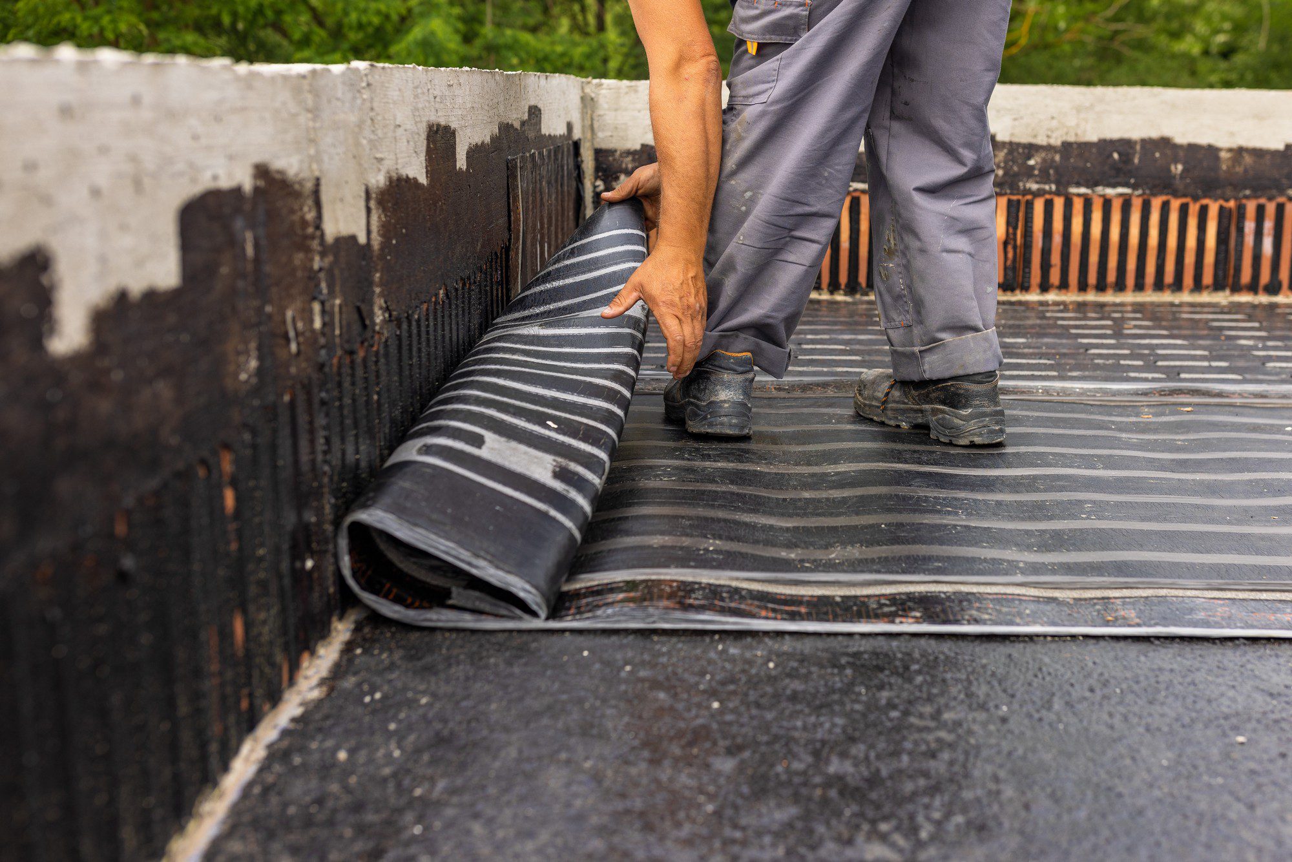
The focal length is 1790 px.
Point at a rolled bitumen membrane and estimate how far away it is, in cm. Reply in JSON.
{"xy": [508, 447], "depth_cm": 265.4}
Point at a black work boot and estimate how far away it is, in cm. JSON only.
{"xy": [935, 406], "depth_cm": 325.4}
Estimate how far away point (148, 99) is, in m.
1.981
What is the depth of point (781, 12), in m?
3.077
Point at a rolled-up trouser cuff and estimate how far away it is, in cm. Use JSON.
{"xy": [947, 358], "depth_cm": 323.0}
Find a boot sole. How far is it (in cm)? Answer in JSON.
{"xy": [942, 421], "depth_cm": 322.9}
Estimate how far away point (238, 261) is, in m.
2.152
